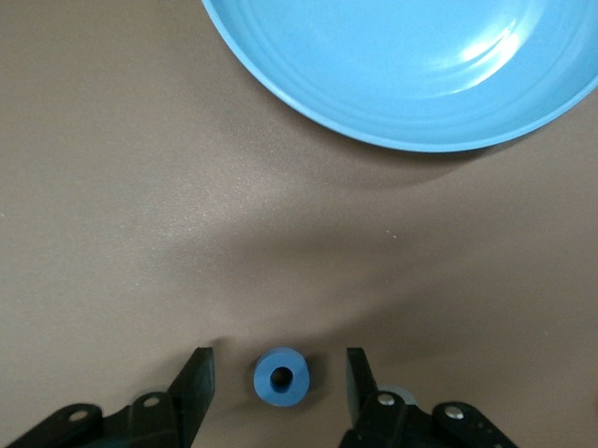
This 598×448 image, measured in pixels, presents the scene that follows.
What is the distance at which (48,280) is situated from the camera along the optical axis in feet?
0.535

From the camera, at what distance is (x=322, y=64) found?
0.160 metres

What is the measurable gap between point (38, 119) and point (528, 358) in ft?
0.837

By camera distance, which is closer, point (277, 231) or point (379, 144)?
point (379, 144)

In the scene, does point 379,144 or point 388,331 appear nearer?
point 379,144

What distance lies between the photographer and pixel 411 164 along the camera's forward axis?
17.1 cm

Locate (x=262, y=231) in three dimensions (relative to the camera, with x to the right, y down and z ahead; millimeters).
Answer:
(-18, 2, 168)

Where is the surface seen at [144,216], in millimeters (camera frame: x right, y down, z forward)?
(-72, -6, 165)

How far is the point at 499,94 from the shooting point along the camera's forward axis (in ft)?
0.538

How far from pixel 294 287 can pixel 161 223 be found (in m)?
0.068

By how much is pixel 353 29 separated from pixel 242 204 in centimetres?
9.4

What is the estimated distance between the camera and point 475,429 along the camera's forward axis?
0.319 feet

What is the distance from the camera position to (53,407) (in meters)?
0.163

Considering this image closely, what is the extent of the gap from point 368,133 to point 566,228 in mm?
113

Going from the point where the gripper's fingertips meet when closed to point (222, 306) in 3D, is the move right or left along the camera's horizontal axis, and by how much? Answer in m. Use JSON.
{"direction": "left", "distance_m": 0.026}

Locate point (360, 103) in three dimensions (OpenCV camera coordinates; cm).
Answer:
(2.6, -5.5, 15.9)

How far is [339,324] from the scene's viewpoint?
0.170 meters

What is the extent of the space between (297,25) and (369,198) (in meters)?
0.083

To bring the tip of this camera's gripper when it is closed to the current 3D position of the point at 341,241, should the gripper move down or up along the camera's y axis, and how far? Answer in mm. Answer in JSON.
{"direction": "up", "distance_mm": 56}

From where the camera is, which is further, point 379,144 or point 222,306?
point 222,306

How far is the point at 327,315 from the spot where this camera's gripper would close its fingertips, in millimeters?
31

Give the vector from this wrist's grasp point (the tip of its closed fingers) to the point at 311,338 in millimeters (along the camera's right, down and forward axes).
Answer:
(15, -11, 5)

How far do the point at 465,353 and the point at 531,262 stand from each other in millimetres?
54

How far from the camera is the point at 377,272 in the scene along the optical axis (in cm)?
17.0

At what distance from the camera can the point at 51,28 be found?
0.162 metres
